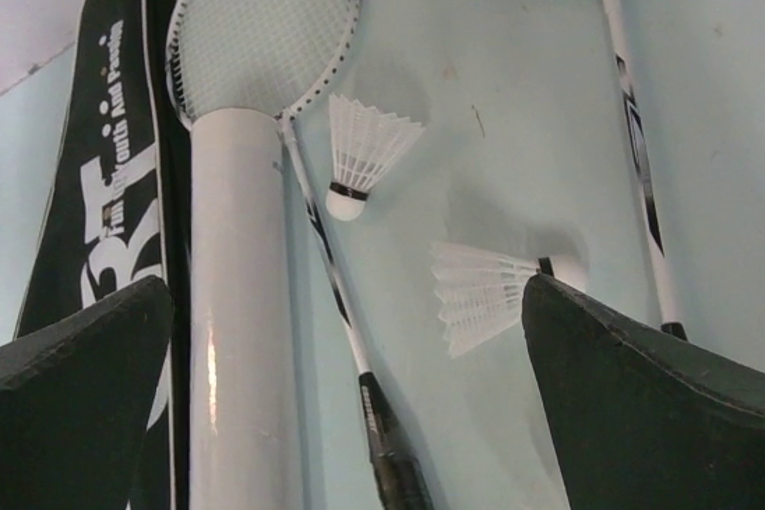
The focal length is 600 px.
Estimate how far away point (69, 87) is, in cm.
66.4
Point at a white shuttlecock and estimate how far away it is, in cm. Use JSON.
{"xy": [376, 136], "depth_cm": 37.5}
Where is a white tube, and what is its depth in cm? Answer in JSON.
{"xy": [243, 468], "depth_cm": 33.4}
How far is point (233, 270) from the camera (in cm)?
38.2
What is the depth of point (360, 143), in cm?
38.0
